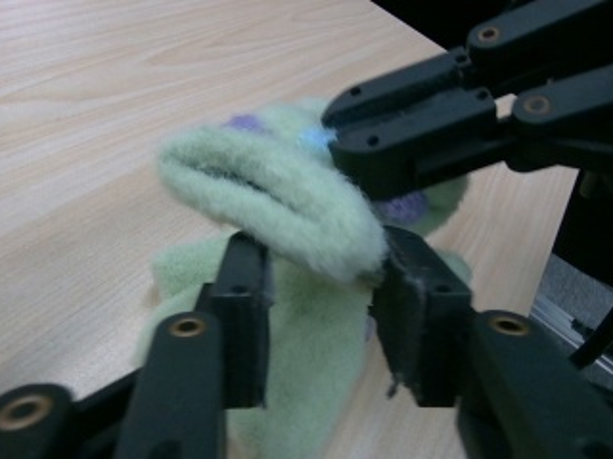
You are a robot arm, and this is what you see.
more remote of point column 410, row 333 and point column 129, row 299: point column 129, row 299
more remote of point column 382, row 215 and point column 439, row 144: point column 382, row 215
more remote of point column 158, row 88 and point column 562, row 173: point column 562, row 173
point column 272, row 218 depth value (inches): 4
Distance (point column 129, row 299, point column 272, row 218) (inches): 4
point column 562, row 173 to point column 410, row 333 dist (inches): 13
